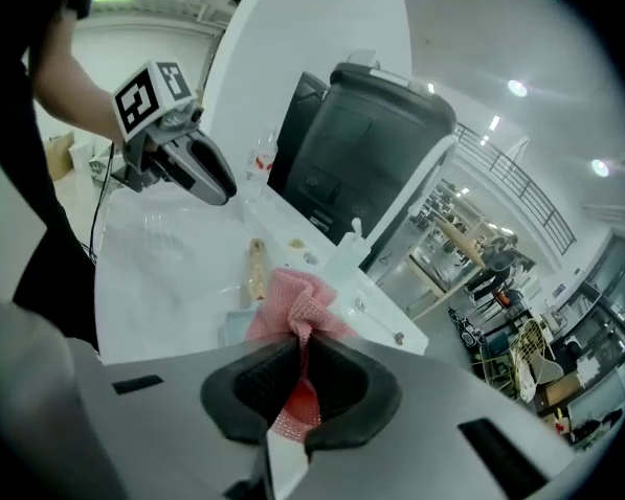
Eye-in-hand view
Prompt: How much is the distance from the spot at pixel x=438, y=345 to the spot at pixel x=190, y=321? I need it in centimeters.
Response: 169.0 cm

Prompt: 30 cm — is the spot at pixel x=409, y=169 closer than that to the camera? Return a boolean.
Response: False

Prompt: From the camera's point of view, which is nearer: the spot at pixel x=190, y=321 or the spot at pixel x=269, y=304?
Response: The spot at pixel x=269, y=304

